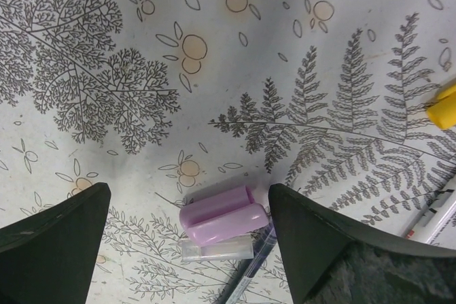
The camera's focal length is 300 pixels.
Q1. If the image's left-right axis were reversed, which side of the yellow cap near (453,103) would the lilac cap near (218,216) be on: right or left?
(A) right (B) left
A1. A

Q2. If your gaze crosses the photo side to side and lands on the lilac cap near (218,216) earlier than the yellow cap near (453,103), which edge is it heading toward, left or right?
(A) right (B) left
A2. A

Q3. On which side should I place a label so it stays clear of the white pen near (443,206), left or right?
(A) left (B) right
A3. A

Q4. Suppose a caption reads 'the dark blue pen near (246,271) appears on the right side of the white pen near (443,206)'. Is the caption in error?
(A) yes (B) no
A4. A

